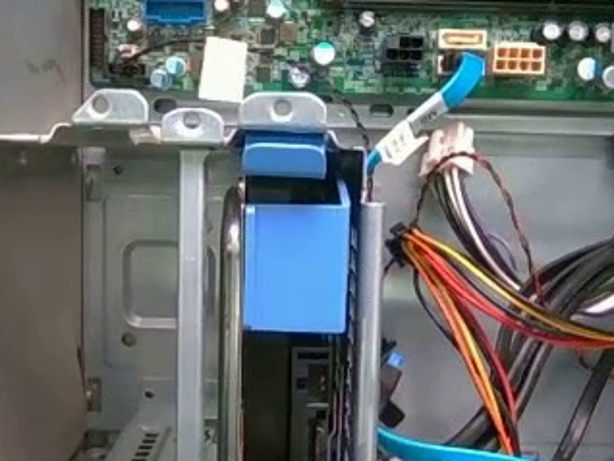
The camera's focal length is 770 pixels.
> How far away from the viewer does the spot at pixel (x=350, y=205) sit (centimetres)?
15.9
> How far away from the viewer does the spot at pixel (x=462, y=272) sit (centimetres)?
24.4
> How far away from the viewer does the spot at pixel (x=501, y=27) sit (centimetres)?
28.8
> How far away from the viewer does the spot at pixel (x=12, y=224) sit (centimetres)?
22.0
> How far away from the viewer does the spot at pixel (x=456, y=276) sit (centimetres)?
24.4
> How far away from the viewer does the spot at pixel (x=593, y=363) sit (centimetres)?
31.3
